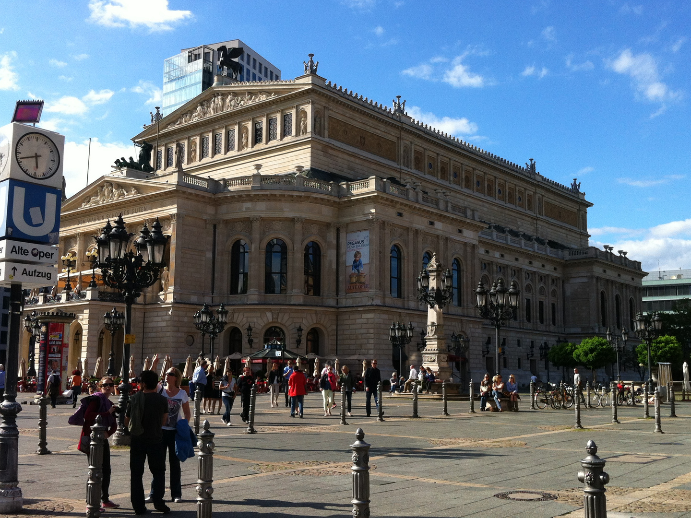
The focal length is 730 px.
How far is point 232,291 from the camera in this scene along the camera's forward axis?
51.3 m

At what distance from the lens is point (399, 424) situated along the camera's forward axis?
2170 cm

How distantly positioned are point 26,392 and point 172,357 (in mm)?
8982

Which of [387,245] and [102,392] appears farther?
[387,245]

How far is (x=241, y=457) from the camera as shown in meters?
13.9

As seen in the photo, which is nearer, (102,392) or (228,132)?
(102,392)

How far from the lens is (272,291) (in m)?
50.7

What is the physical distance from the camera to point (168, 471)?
491 inches

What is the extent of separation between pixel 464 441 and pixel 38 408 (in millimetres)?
19569

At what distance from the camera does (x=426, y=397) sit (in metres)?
34.0

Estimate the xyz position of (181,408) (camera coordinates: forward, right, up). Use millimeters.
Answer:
(10877, -2454, -2239)

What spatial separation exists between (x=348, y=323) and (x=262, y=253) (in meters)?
7.69

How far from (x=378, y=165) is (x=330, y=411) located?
37190mm

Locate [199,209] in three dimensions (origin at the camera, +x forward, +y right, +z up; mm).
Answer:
(51038, -10235, 3458)

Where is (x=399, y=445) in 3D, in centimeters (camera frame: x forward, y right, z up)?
(1569, 117, -404)

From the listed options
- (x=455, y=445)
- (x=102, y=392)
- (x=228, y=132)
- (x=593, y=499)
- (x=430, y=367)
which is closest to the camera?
(x=593, y=499)

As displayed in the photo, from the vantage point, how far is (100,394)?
10.7 meters

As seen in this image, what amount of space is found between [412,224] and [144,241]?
37.2m

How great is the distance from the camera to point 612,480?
11193 mm

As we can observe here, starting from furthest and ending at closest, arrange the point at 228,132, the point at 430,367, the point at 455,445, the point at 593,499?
the point at 228,132 → the point at 430,367 → the point at 455,445 → the point at 593,499

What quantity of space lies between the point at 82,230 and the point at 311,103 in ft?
67.0

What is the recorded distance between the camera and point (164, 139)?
65.9 metres

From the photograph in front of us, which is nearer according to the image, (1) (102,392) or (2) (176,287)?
(1) (102,392)
